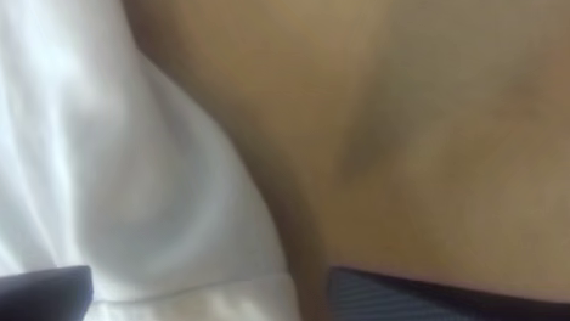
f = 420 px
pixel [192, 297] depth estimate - 125 millimeters
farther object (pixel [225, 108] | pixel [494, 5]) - pixel [225, 108]
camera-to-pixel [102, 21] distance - 141 millimeters
